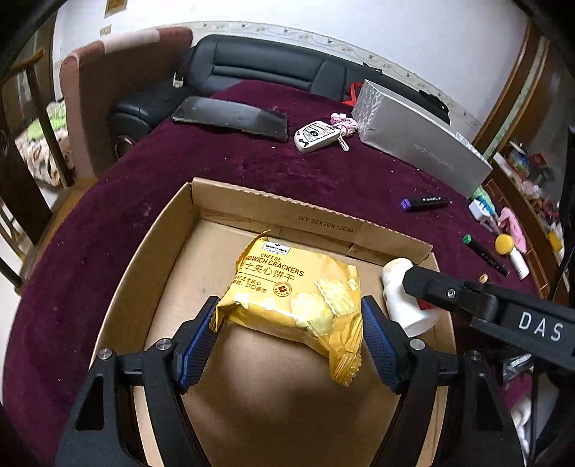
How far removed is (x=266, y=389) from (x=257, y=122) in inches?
11.50

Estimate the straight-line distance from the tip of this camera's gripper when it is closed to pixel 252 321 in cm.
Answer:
3.5

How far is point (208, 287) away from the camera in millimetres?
133

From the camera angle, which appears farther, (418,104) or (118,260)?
(418,104)

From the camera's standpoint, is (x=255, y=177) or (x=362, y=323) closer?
(x=362, y=323)

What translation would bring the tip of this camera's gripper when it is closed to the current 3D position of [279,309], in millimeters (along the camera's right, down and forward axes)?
(-3, -7, -41)

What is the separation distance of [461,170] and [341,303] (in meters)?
0.411

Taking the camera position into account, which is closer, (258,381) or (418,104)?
(258,381)

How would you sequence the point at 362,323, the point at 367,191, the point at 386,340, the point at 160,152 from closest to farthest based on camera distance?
1. the point at 386,340
2. the point at 362,323
3. the point at 160,152
4. the point at 367,191

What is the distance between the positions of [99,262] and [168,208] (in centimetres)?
7.0

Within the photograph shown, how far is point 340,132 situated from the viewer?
28.9 cm

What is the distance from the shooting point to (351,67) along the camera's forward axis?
96.2 centimetres

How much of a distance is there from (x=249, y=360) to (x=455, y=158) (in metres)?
0.436

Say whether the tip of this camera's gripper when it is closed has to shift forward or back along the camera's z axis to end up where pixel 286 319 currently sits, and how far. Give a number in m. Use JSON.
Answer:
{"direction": "back", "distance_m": 0.043}

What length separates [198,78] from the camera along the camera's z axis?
0.954 metres

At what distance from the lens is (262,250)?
11.2cm

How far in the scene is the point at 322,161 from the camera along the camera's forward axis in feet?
0.854

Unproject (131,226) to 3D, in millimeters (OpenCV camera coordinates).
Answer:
(-119, -13, 137)

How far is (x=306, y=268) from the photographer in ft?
0.349

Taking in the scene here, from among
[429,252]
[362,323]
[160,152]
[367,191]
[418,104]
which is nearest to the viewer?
[362,323]

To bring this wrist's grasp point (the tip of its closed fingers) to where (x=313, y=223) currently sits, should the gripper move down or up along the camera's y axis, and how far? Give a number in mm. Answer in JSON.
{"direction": "up", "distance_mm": 48}

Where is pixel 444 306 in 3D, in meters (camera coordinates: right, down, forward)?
(0.085, 0.034, 0.095)

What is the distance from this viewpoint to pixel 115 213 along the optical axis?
0.450 ft

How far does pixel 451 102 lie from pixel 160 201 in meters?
1.893

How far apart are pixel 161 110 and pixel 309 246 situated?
3.490 ft

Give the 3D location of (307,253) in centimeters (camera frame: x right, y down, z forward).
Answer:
(1.0, 0.5, 11.4)

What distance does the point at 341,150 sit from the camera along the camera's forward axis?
29.2cm
